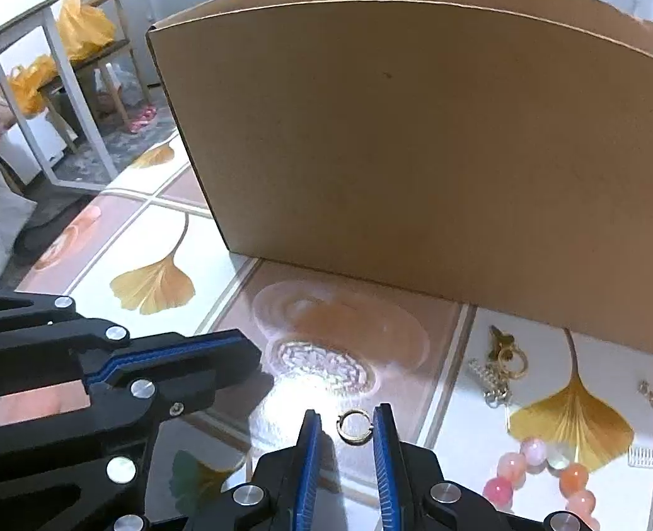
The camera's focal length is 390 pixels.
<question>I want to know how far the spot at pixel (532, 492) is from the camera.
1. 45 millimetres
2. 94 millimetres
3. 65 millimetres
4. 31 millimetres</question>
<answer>2</answer>
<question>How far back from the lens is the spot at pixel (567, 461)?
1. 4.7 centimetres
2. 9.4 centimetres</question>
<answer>2</answer>
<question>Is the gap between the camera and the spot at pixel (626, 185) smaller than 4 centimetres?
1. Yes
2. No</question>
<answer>2</answer>
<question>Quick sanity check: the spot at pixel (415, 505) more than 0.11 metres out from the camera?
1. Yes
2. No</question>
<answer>2</answer>
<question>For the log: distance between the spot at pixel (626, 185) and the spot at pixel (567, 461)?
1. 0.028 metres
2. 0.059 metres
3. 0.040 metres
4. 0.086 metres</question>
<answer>4</answer>
